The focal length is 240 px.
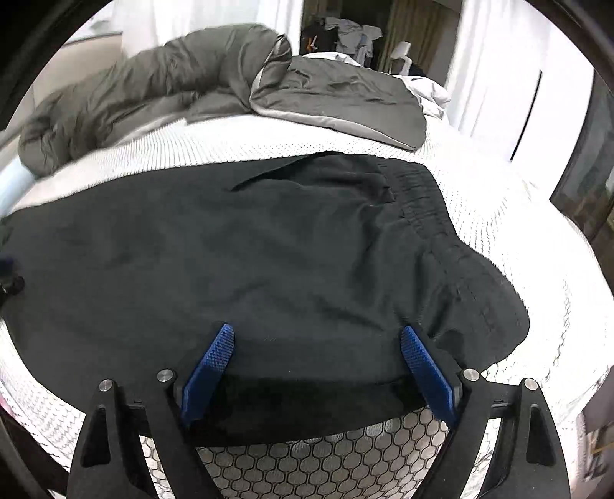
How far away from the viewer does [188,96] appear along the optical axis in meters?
0.592

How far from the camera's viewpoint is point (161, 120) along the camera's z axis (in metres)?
0.537

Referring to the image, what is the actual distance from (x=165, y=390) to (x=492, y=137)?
2.528 m

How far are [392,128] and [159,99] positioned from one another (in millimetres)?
778

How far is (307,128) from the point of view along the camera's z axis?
1.811 feet

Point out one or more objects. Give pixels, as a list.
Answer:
- chair (401, 51)
- pants (250, 250)

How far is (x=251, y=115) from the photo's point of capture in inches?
24.36

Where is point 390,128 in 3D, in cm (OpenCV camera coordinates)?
(21.9, -40.2, 57.3)

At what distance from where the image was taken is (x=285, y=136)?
1.599 feet

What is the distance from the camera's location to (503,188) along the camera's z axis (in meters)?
0.457

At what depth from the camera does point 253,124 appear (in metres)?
0.549

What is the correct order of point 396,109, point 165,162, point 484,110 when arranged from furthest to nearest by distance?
point 484,110
point 396,109
point 165,162

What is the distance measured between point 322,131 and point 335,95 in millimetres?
333

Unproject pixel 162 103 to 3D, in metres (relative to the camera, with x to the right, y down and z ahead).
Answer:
(-0.518, -0.556, 0.528)

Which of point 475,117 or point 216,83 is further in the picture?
point 475,117

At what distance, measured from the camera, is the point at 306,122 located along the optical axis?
58.2 cm

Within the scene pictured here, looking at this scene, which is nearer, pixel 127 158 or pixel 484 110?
pixel 127 158

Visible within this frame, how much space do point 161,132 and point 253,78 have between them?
1.177 ft
